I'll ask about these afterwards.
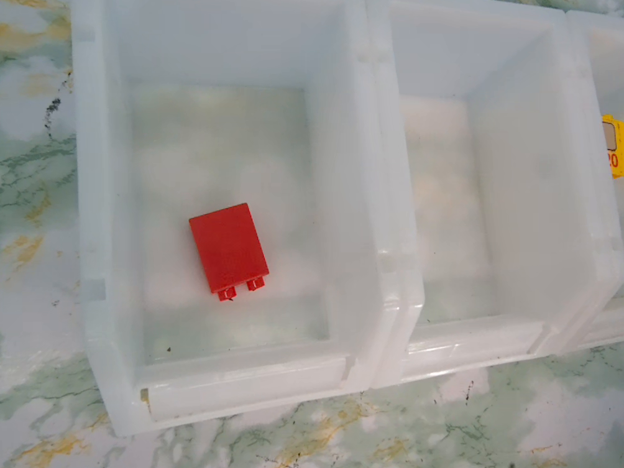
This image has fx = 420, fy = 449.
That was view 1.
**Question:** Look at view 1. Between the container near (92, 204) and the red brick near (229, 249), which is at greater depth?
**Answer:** red brick

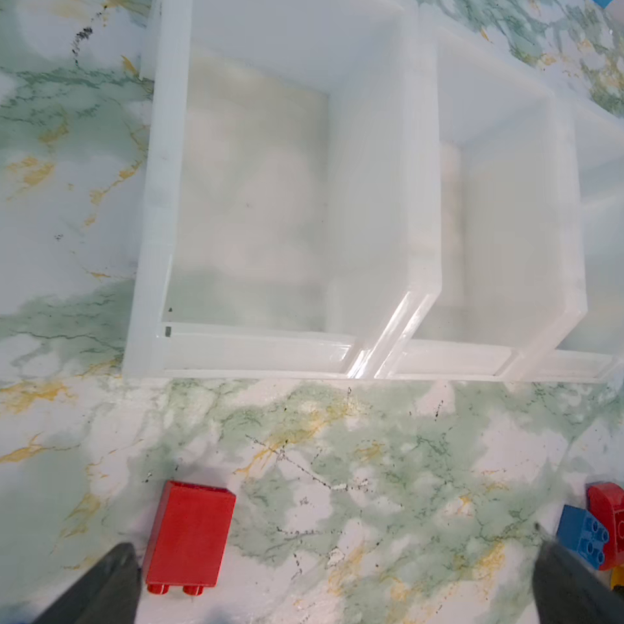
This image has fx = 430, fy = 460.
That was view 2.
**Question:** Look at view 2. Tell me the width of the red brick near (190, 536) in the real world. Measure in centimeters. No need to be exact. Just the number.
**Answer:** 3

